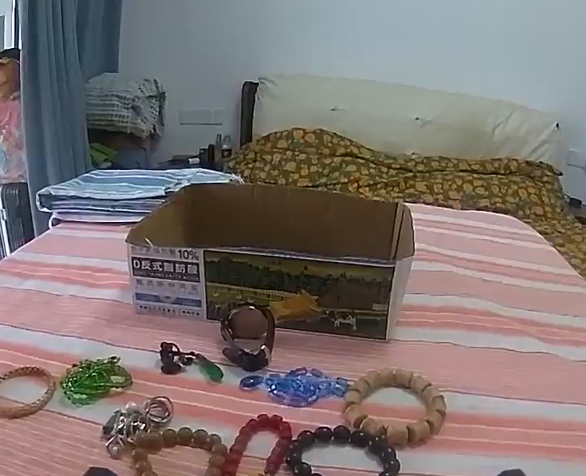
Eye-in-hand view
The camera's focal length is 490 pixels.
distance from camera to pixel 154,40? 2.68 m
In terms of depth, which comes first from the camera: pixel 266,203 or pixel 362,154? pixel 266,203
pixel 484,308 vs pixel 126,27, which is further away pixel 126,27
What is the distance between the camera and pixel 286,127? 2.58 m
